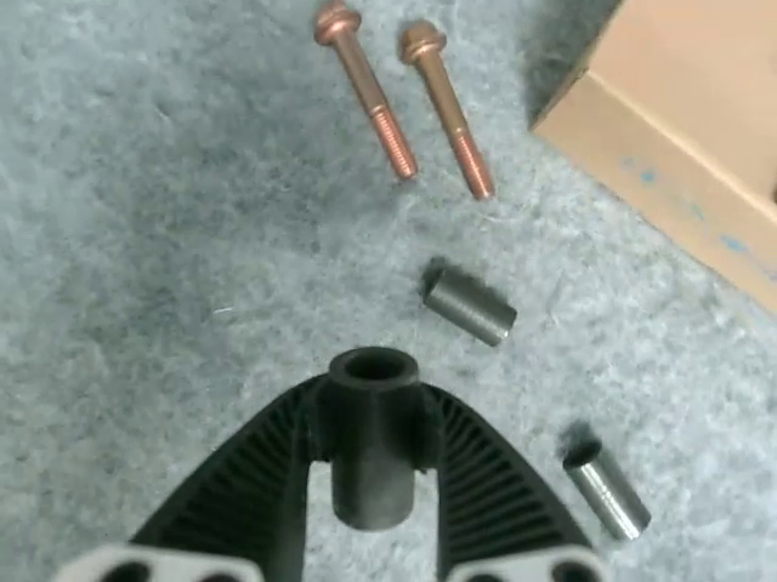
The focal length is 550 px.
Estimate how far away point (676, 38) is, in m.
0.255
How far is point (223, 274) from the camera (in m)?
0.213
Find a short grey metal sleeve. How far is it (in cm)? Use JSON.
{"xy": [591, 467], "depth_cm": 20.9}
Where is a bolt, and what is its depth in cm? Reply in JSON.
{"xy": [421, 41], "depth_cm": 22.1}
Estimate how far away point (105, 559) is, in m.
0.070
